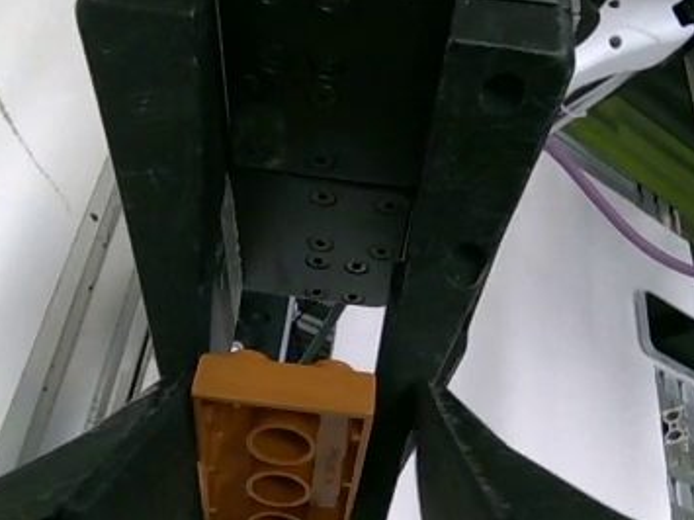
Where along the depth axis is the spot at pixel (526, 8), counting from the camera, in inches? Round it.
Approximately 5in.

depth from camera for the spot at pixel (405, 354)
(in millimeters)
Roughly 149mm from the viewpoint.

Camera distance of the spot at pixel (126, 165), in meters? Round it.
Approximately 0.14m.

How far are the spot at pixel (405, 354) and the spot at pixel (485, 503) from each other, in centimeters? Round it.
Looks like 7cm.

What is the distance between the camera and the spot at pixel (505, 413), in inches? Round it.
The spot at pixel (505, 413) sits about 25in away.

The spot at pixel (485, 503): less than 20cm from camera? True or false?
True

